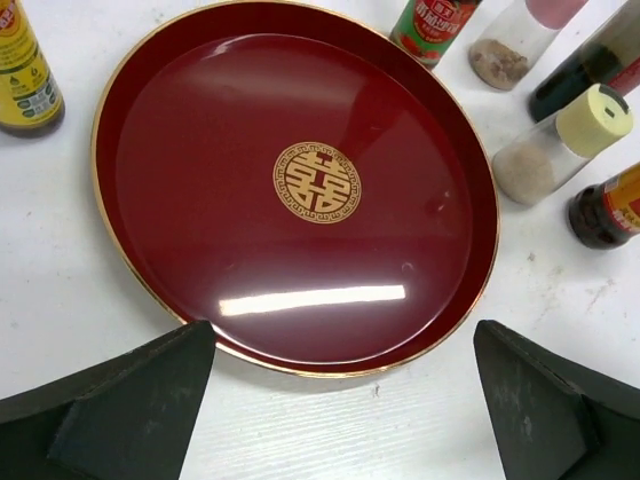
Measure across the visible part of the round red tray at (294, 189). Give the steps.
Actual span ≈ 29.4 cm
Edges: (119, 66), (470, 308)
Apparent span = sqrt((470 - 119)^2 + (308 - 66)^2) = 426 px
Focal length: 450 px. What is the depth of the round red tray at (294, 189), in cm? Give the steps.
Depth = focal length * actual span / apparent span = 450 * 29.4 / 426 = 31.1 cm
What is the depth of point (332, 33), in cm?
38.1
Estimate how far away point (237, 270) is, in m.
0.302
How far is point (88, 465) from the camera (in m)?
0.082
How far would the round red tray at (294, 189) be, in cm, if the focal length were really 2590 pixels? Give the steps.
Depth = focal length * actual span / apparent span = 2590 * 29.4 / 426 = 178.7 cm
